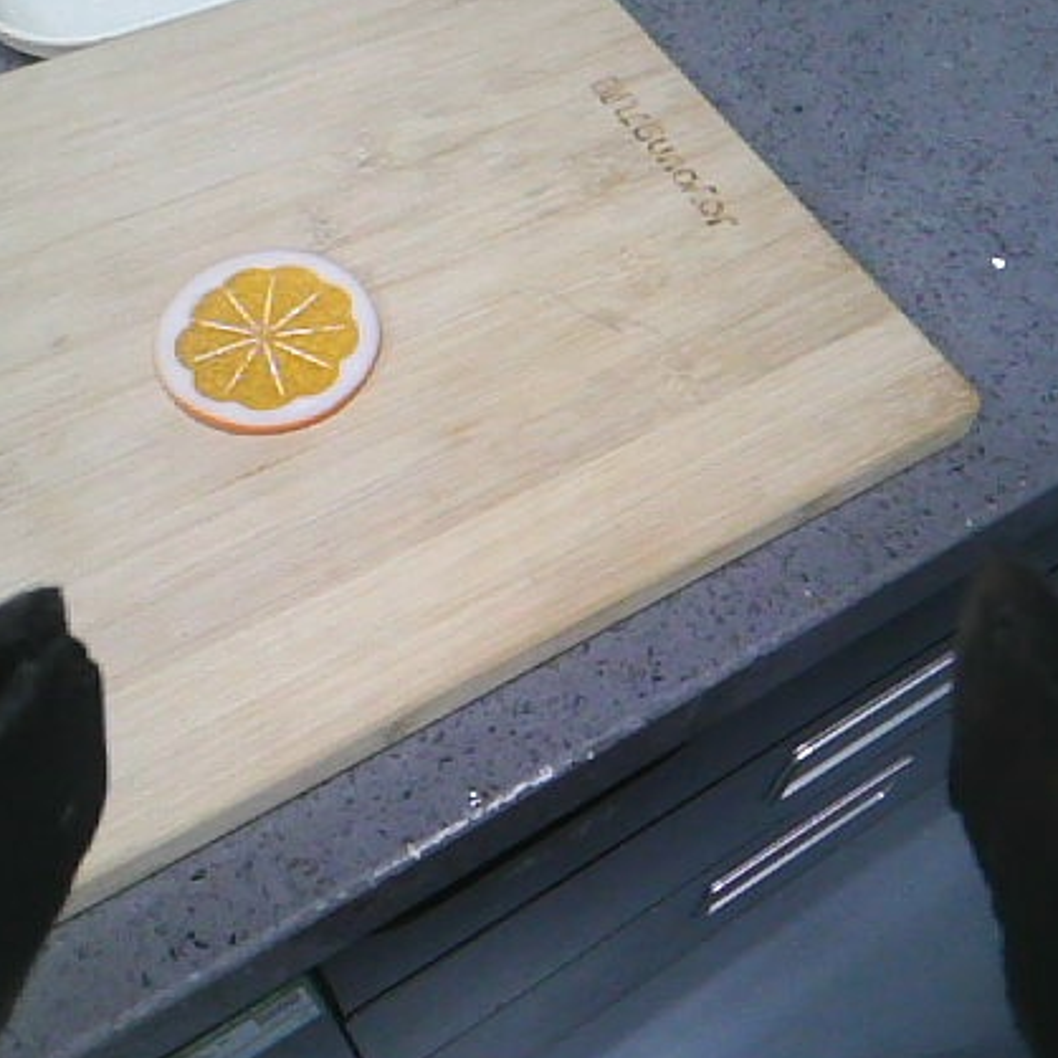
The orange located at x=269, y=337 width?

Approximately 56 millimetres.

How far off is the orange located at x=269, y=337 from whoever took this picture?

Approximately 325 millimetres.

